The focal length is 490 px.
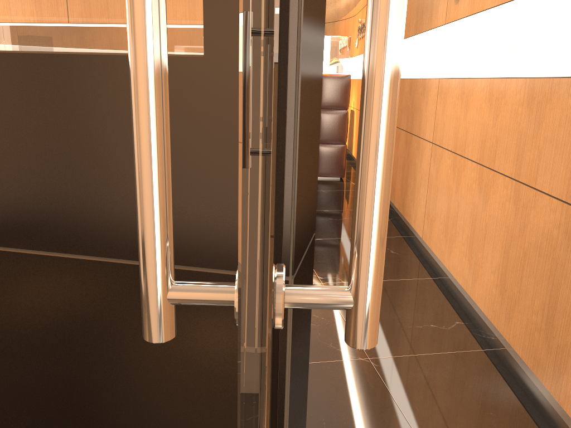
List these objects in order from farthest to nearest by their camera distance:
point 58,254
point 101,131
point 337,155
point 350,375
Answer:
point 337,155
point 350,375
point 58,254
point 101,131

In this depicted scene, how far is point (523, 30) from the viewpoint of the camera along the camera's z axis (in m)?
2.55

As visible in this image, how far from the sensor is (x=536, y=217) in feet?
7.70

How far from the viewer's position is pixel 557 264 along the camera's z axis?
7.04 feet

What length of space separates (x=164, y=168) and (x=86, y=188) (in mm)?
1021

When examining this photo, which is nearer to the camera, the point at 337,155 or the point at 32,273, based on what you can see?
the point at 32,273

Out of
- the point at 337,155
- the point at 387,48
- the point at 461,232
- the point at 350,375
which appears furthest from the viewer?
the point at 337,155

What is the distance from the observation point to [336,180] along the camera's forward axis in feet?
23.8

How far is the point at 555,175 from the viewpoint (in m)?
2.19

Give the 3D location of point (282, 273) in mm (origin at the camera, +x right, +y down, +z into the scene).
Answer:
(-2, 42, 347)

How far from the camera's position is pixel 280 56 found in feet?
0.98

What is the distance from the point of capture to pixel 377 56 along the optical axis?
31 cm

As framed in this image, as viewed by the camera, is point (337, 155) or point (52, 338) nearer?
point (52, 338)

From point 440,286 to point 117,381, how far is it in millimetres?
2679

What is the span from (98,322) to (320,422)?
1.16 metres

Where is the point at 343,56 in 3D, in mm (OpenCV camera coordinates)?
(807, -2181, 6846)

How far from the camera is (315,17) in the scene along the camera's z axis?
1233 mm

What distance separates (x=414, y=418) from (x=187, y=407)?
1.19m

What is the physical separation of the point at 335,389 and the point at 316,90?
5.02ft

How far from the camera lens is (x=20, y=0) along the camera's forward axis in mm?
1171

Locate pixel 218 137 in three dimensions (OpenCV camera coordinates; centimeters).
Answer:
(-16, -18, 116)

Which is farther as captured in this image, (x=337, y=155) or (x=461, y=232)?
(x=337, y=155)

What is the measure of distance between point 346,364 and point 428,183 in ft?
6.92
